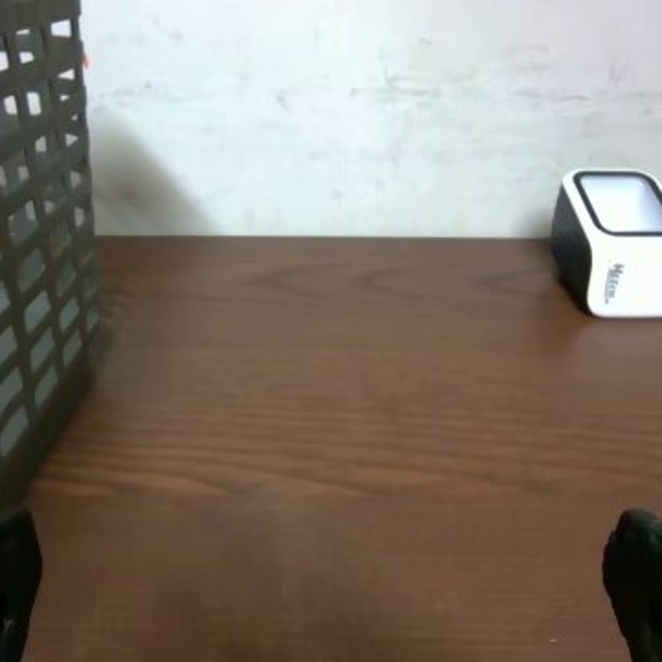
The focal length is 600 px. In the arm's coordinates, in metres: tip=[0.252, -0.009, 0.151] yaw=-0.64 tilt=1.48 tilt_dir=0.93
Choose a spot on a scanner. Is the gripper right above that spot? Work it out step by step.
Scanner: pixel (629, 243)
Where the gripper would land: below the image
Error right in the image: about 0.241 m
Error up in the image: about 0.361 m
Image right, in the arm's axes = (cos(yaw), sin(yaw)) = (cos(-0.64), sin(-0.64)) = (0.802, -0.597)
Image up, in the arm's axes = (-sin(yaw), cos(yaw)) = (0.597, 0.802)
Move = error right * image right + error up * image up = 0.241 * (0.802, -0.597) + 0.361 * (0.597, 0.802) = (0.409, 0.146) m
New position = tip + move = (0.252, -0.009) + (0.409, 0.146) = (0.661, 0.137) m
Length of the move = sqrt(0.409^2 + 0.146^2) = 0.434 m
Lined up (within 0.02 m)? 0.434 >= 0.02, so no
